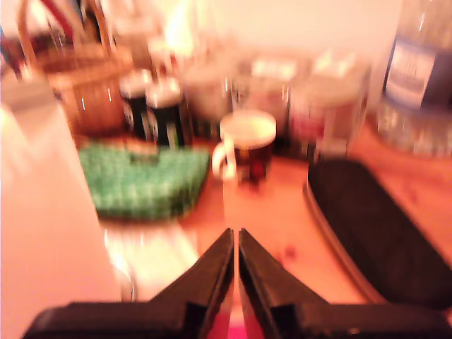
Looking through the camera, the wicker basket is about 55.5cm away.
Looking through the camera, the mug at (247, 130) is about 48.7cm away.
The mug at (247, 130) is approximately 7.2cm in width.
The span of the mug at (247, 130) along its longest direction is 11.2cm.
